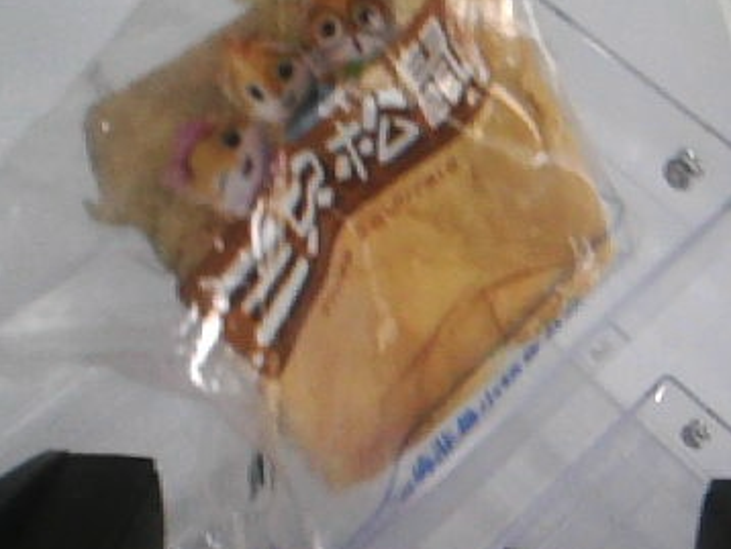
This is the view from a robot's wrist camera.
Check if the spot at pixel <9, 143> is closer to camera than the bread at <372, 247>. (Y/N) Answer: N
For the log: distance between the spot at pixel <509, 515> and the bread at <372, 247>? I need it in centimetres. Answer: ~16 cm
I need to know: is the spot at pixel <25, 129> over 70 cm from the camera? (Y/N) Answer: N
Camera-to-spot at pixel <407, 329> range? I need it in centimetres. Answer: ~18 cm
